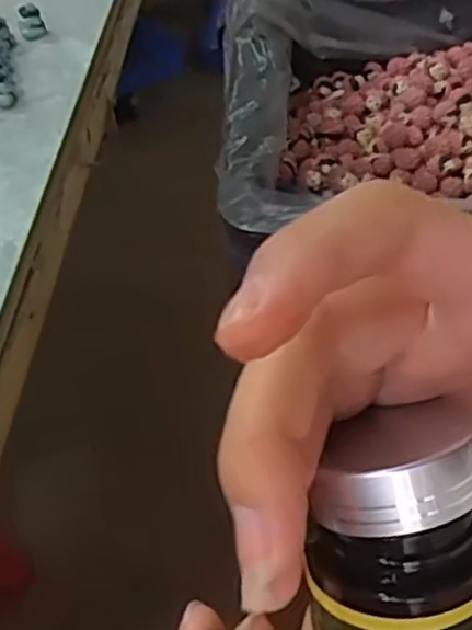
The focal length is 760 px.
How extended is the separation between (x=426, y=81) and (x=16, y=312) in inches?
21.11

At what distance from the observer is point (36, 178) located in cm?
26.8

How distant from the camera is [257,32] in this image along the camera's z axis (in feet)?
2.046

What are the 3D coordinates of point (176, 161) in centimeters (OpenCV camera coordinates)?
(-6.9, -17.8, 88.2)

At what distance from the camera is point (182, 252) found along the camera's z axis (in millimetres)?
904

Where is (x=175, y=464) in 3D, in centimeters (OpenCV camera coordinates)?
(-4.7, 11.6, 58.7)

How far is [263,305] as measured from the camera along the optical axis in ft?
0.388

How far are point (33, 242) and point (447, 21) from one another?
61.6 centimetres

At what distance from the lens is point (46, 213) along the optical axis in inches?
10.38

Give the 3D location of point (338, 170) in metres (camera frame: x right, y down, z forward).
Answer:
(0.084, -0.117, 0.618)

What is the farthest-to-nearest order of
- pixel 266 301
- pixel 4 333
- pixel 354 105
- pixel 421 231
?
pixel 354 105, pixel 4 333, pixel 421 231, pixel 266 301

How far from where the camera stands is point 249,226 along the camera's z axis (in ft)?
1.484

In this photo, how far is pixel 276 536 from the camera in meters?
0.130

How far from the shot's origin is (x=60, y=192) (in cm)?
27.8

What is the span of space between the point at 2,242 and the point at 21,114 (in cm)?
7.9

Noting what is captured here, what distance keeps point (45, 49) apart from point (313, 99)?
43.8cm

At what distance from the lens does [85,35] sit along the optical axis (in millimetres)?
346

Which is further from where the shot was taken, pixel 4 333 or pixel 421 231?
pixel 4 333

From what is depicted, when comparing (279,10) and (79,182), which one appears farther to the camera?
(279,10)

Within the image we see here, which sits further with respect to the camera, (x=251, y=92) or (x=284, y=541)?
(x=251, y=92)

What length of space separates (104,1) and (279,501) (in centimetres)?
31.2

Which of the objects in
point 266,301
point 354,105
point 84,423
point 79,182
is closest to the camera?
point 266,301

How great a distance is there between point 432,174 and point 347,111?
0.381ft
